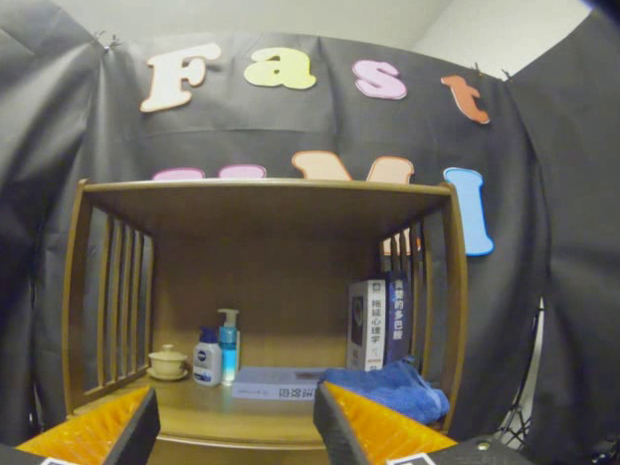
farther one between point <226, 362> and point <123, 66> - point <123, 66>
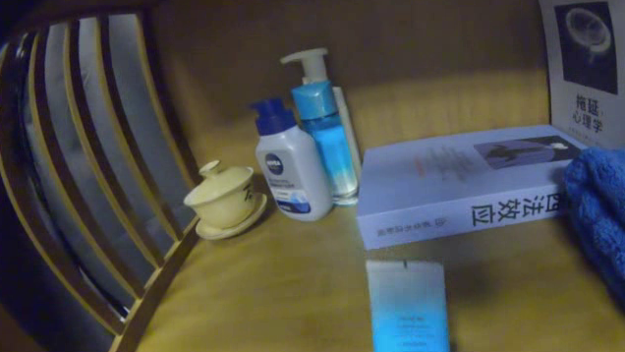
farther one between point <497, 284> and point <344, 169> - point <344, 169>
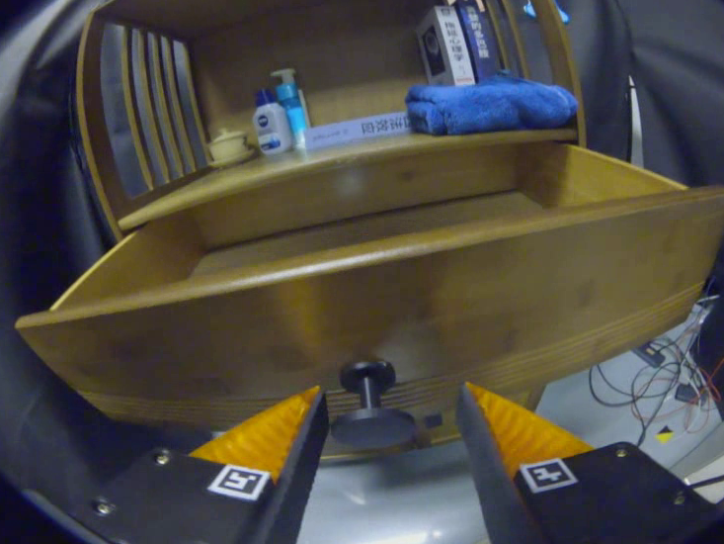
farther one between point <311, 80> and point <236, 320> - point <311, 80>
